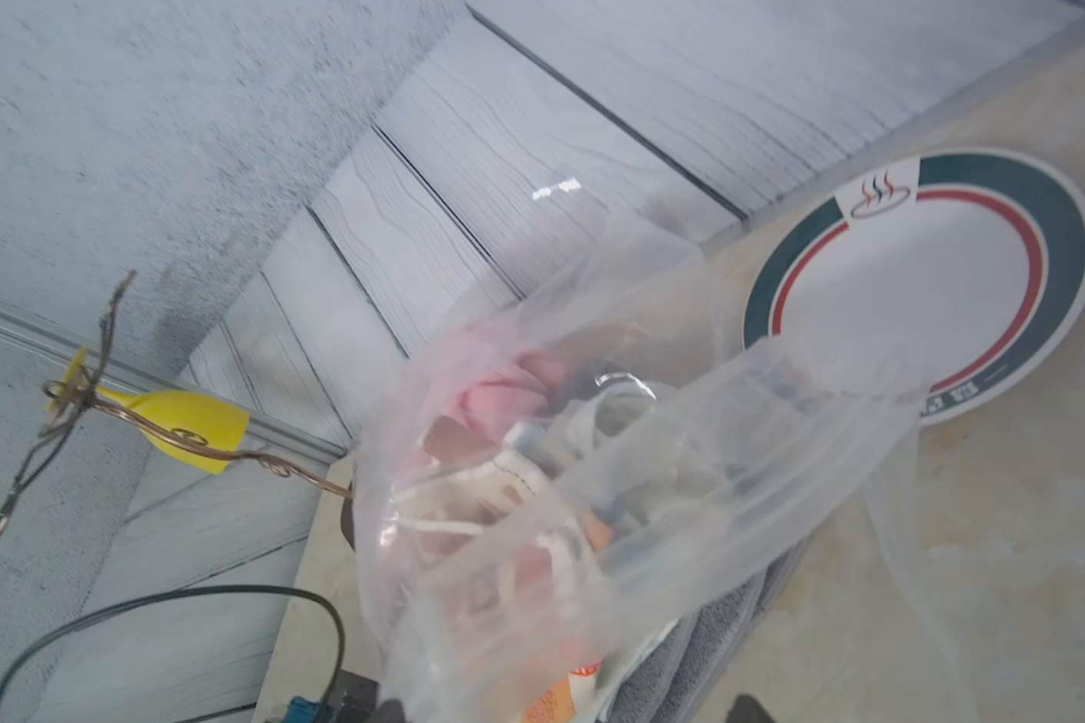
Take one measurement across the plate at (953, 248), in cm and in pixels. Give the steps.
True span ~ 15.9 cm
Edge pixels: (808, 216), (1068, 328)
Apparent span = sqrt((1068 - 808)**2 + (328 - 216)**2) = 283 px
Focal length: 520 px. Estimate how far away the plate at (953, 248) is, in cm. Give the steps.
Distance from the camera = focal length * true span / apparent span = 520 * 15.9 / 283 = 29.2 cm
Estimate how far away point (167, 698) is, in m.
0.64
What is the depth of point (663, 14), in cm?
34.4
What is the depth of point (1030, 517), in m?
0.23
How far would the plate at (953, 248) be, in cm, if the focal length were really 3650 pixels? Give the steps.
Distance from the camera = focal length * true span / apparent span = 3650 * 15.9 / 283 = 205.1 cm
